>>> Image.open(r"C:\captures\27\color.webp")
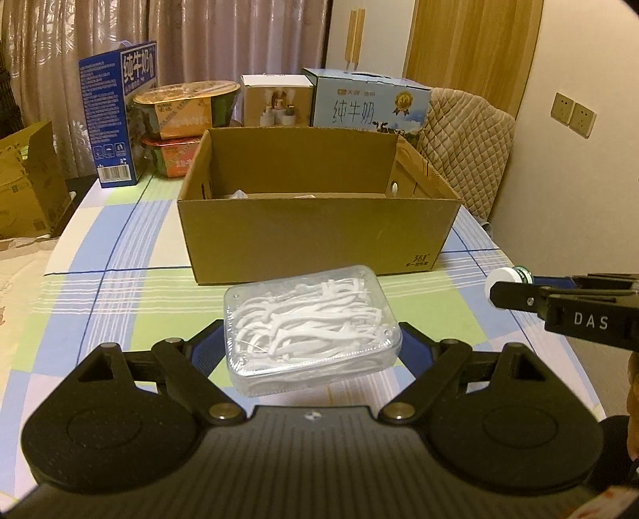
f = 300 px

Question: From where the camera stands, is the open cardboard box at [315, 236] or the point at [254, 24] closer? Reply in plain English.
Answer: Looks like the open cardboard box at [315, 236].

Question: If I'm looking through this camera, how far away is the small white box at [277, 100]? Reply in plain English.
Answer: The small white box at [277, 100] sits about 20.1 in away.

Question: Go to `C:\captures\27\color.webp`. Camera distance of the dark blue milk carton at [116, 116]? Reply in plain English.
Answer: I'd say 16.3 in.

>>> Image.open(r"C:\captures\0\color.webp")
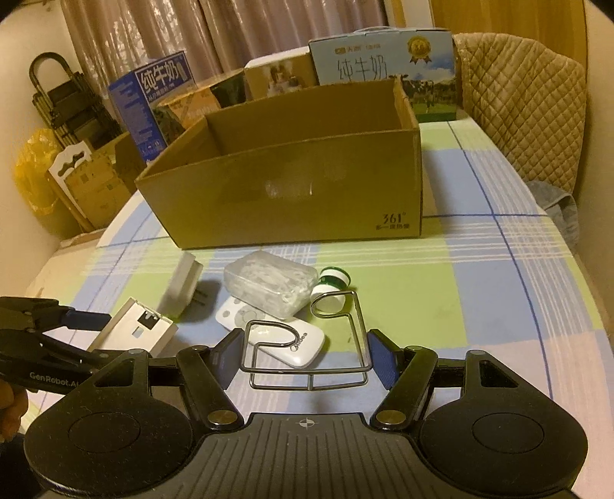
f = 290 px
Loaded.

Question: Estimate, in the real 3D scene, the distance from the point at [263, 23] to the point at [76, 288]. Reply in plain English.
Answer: About 57.5 in, straight-line.

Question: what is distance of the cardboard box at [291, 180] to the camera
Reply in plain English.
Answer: 10.8 in from the camera.

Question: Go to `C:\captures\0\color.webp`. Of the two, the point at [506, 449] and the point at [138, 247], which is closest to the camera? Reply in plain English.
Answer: That's the point at [506, 449].

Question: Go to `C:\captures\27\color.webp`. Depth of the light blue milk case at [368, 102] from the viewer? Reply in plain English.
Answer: It's roughly 21.7 in from the lens.

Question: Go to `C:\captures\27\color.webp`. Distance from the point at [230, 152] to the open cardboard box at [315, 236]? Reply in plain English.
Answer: It comes to 9.3 in.

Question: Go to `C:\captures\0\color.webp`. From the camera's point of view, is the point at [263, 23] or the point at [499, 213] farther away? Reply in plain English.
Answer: The point at [263, 23] sits farther back.

